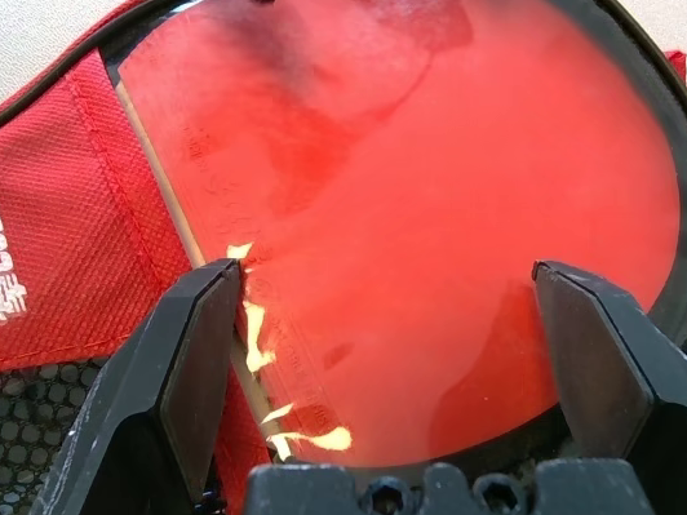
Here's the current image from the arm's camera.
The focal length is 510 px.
Point 375,442 sits 0.120 meters from the camera.
As the crow flies, point 302,43 to point 375,442 is 0.119 meters.
Of point 61,257 and point 345,78, the one nearer the lens is point 61,257.
Point 523,442 appears at a camera distance of 0.121 meters.
Measured in 3D, the distance from point 345,78 to point 257,427 is 0.104 meters.
The offset in depth of point 302,43 relative to point 257,427 is 0.043 meters.
The distance from point 61,257 to point 58,416 is 0.036 meters.
Point 58,416 sits 0.113 meters from the camera.
